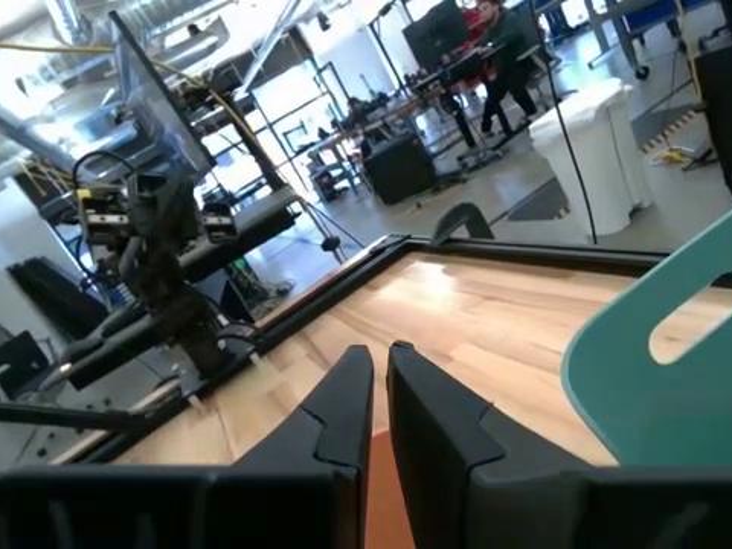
**For this image, is the camera closer to the point at (40, 69) or not, when compared with the point at (153, 336)? Return a boolean.**
false

**For this image, is the camera closer to the point at (581, 308) or not, when compared with the point at (317, 55)? Return a boolean.**
true

**For this image, is the camera closer to the point at (479, 391) or not, when compared with the point at (377, 171)? Return a boolean.**
true

**Please determine how far apart the point at (479, 391) and the point at (317, 55) are. Answer in meters. Reply in plain English.**
Roughly 5.1 meters in a straight line.

**Give me the range from the camera to the point at (401, 142). Answer in meters. Reply in plain English.**
Approximately 4.7 meters.

